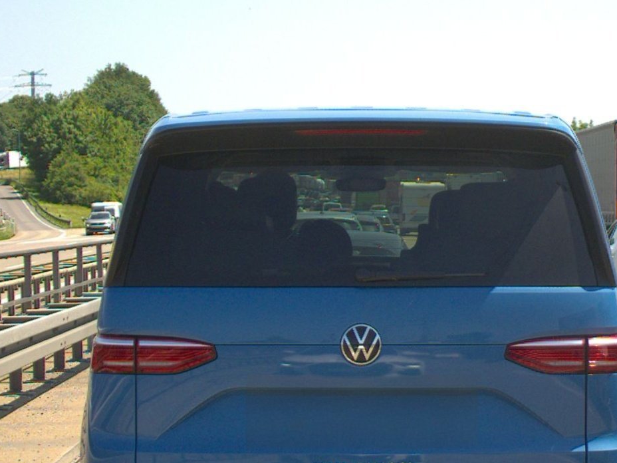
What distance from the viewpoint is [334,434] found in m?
7.21

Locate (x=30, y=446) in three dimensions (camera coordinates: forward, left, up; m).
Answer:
(14.29, 1.73, -1.34)

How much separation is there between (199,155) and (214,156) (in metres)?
0.05

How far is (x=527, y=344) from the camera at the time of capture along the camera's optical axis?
7.19 m

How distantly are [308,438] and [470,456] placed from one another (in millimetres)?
524

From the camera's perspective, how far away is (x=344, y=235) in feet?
25.5

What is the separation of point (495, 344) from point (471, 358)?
0.30 feet

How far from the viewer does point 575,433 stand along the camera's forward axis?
7.20 metres

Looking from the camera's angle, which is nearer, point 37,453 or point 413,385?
point 413,385

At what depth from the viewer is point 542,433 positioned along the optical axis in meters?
7.22

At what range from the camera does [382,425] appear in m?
7.20

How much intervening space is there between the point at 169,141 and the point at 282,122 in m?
0.38

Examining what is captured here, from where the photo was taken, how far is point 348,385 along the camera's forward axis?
284 inches

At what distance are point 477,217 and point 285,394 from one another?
0.85 m

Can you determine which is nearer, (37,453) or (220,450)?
(220,450)

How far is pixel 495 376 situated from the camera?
7.18m

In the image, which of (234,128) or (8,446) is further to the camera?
(8,446)

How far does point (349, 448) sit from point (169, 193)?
1.00m

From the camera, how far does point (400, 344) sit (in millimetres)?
7060

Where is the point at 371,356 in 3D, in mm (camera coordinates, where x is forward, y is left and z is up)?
(7059, -195, -386)

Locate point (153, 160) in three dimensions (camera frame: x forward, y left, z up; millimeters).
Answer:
(7302, 495, 225)
